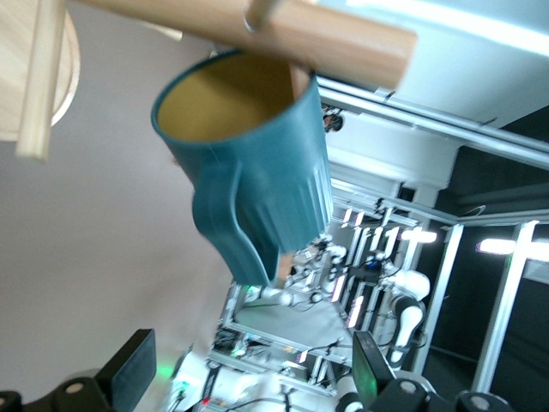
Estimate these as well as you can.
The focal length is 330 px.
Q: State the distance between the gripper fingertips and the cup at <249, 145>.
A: 9.2 cm
